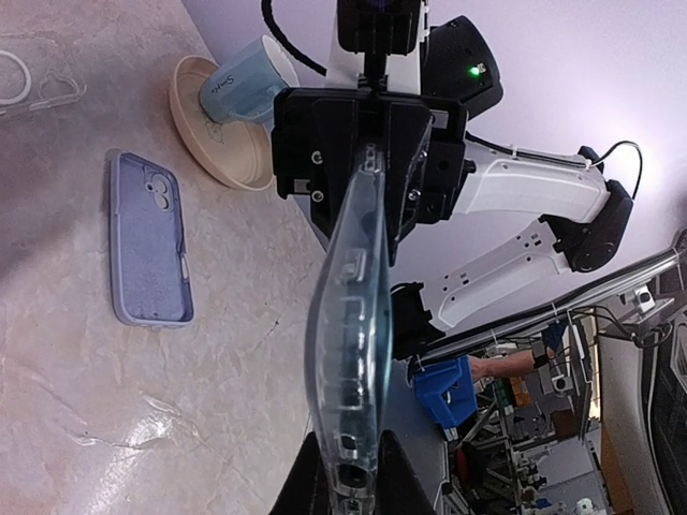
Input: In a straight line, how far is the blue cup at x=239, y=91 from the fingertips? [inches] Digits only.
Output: 16.2
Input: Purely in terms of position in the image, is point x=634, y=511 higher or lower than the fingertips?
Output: lower
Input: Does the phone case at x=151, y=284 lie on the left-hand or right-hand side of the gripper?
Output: left
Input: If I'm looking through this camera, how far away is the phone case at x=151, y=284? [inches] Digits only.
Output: 10.7
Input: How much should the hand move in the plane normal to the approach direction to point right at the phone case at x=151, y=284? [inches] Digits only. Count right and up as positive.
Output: [-6.0, -2.0]
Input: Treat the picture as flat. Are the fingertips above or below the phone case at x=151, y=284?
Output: below
